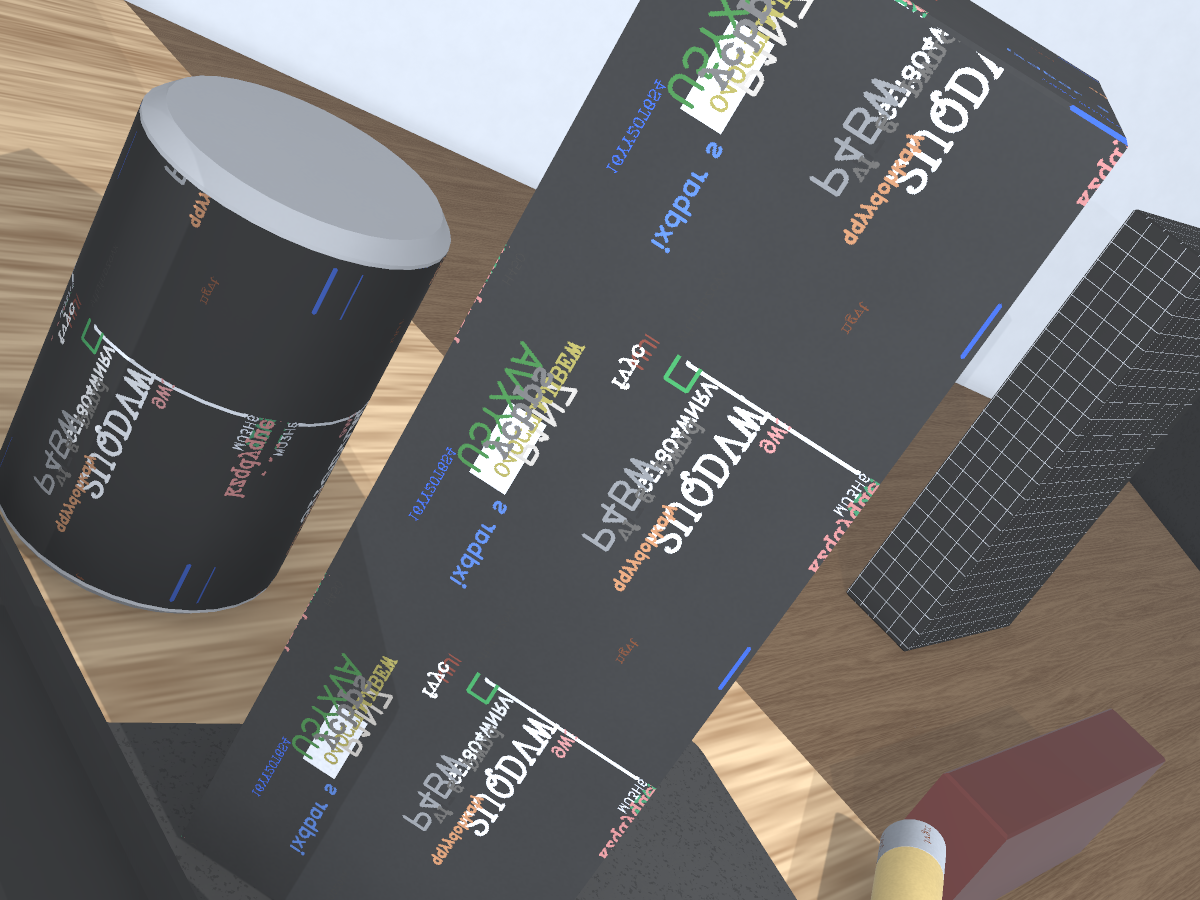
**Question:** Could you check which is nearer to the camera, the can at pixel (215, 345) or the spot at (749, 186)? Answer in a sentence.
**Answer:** That would be the spot at (749, 186).

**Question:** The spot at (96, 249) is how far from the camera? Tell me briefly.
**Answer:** Maybe 324 millimetres.

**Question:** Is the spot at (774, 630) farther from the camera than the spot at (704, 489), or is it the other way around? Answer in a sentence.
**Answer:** The spot at (774, 630) is the farther one.

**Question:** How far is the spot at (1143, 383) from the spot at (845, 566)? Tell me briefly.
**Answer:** roughly 660 millimetres

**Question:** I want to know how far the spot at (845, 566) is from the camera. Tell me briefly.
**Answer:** Depth: 2866 millimetres.

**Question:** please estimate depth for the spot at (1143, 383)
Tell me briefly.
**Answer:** About 2516 millimetres.

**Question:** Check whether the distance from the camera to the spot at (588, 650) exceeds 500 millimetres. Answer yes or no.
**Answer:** no

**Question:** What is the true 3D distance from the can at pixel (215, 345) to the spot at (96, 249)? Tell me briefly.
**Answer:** About 37 millimetres.

